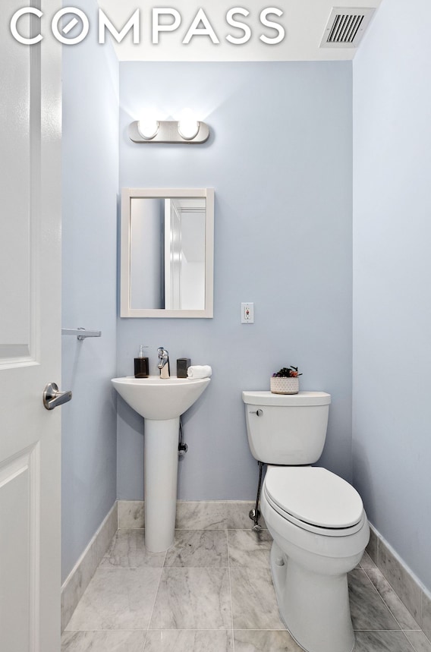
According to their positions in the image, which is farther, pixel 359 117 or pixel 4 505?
pixel 359 117

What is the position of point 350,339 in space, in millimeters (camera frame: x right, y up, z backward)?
(700, -74, -1815)

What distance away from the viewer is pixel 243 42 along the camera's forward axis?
1.75 metres

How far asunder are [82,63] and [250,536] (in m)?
2.15

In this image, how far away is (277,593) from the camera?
1.25m

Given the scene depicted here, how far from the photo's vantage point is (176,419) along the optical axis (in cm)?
161

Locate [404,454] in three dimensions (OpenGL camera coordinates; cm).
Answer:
(71, -48, -128)

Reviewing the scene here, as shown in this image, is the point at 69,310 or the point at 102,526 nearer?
the point at 69,310

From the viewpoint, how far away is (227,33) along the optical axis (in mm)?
1723

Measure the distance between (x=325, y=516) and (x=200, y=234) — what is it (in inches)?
54.0

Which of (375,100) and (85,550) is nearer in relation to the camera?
(85,550)

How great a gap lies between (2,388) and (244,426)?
137cm

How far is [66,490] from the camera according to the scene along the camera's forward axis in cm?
118

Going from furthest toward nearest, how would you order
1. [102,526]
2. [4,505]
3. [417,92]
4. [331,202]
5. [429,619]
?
[331,202] → [102,526] → [417,92] → [429,619] → [4,505]

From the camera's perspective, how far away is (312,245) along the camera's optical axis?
6.01 ft

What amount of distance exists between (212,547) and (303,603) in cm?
61

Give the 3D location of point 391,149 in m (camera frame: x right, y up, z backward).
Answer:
(0.71, 0.70, -1.43)

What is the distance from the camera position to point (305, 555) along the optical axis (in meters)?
1.02

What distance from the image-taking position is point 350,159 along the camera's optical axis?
72.4 inches

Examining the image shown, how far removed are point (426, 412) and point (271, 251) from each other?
103 cm

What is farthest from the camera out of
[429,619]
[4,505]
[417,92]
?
[417,92]

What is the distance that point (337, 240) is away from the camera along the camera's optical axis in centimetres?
183

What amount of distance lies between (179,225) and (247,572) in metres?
1.63
